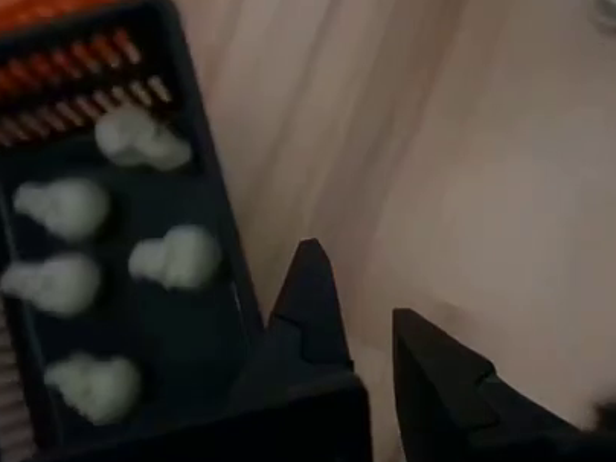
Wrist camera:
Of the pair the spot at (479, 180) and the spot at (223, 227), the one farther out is the spot at (479, 180).
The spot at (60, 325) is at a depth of 200 mm.
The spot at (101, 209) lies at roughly 193 mm from the camera.
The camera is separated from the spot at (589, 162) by 189 mm.
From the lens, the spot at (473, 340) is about 185 mm away.
